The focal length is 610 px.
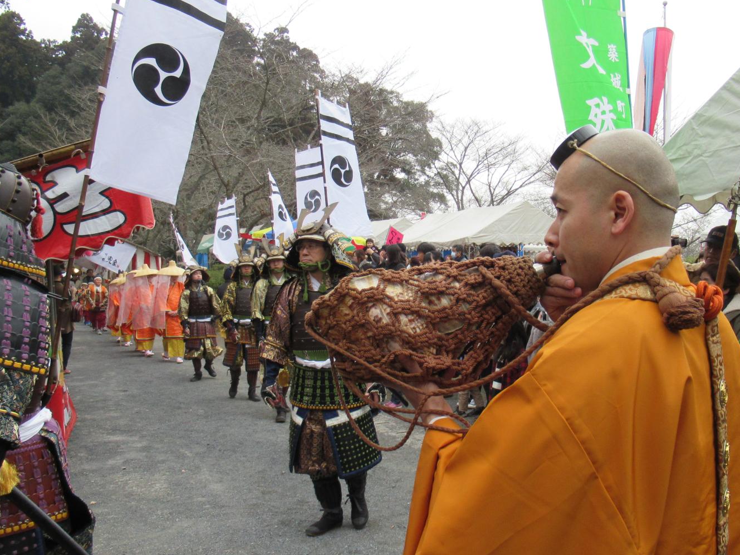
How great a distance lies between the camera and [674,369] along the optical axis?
1.09 m

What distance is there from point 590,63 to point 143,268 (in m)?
12.7

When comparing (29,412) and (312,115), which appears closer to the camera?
(29,412)

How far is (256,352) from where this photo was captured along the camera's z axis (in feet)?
31.0

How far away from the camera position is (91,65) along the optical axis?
26383 millimetres

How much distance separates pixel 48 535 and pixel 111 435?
5695mm

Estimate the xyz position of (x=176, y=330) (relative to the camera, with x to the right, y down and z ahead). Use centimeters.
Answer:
(-429, 120, 1405)

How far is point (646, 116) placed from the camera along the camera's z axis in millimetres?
5198

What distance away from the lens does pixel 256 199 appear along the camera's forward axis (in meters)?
19.0

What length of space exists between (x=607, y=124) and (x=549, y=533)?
4218 millimetres

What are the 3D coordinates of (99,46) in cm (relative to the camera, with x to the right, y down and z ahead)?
(-1203, -1034, 2911)

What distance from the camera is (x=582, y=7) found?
4.76 meters

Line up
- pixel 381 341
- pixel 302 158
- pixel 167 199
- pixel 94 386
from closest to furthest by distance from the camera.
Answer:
pixel 381 341
pixel 167 199
pixel 302 158
pixel 94 386

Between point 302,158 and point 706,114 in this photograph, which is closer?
point 706,114

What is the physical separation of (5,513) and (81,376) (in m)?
10.7

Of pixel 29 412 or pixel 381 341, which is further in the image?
pixel 29 412

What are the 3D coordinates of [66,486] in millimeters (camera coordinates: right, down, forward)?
(-1258, 874, 2633)

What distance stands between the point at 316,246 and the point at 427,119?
21.3m

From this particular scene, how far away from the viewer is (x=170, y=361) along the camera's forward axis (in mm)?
14500

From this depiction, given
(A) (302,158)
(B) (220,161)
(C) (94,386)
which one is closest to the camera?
(A) (302,158)

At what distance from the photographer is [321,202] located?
27.3 ft

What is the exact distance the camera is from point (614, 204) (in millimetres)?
1212

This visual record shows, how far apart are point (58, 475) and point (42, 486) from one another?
0.23 feet
